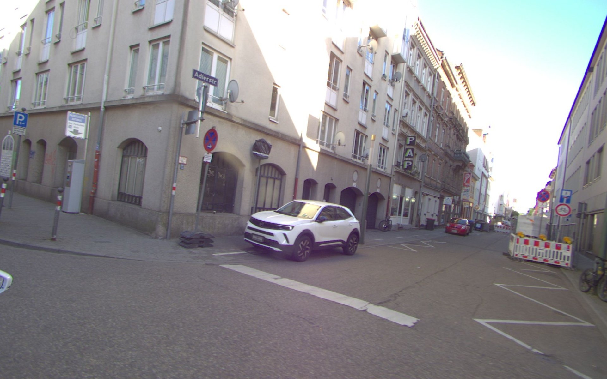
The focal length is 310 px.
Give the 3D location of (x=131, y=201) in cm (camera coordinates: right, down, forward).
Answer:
(-527, 9, 945)

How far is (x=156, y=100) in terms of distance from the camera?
8417mm

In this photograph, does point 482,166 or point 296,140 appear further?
point 482,166

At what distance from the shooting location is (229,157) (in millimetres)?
10234

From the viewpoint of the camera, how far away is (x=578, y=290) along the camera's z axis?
30.6ft

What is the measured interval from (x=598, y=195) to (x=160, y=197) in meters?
26.3

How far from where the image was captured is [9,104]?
620 inches

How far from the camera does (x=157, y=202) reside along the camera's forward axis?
832 cm

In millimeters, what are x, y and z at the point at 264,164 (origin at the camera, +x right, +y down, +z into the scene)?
(-1339, -1057, 10319)

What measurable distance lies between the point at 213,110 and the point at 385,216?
15.0 metres

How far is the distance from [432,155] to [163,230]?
2663 cm

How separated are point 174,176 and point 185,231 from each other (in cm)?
154

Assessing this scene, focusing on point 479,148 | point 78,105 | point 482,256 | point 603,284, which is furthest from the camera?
point 479,148

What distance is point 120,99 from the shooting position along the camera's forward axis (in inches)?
381

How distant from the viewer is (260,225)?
7.96m

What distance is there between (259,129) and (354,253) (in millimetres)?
5067

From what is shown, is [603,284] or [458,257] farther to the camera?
[458,257]

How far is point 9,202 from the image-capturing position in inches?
438

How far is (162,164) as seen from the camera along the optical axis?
8293mm

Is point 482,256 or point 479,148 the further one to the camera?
point 479,148

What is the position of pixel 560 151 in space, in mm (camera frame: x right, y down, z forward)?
(45410, -8045, 55548)

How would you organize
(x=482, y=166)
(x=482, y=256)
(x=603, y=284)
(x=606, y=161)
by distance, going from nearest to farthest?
(x=603, y=284) → (x=482, y=256) → (x=606, y=161) → (x=482, y=166)

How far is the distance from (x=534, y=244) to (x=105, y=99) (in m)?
18.5
